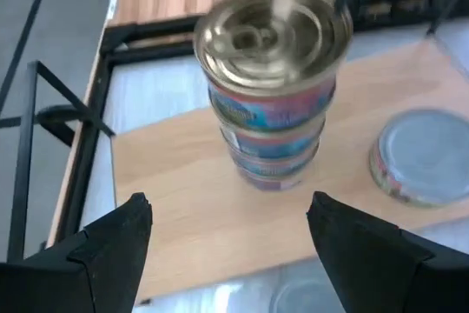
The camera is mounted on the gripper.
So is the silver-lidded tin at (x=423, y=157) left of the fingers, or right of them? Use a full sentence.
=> The side of the gripper that the silver-lidded tin at (x=423, y=157) is on is the right.
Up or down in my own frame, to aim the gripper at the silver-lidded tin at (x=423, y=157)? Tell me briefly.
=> Move the gripper down.
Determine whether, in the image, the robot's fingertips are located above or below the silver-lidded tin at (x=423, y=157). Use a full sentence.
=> The robot's fingertips appear below the silver-lidded tin at (x=423, y=157) in the image.
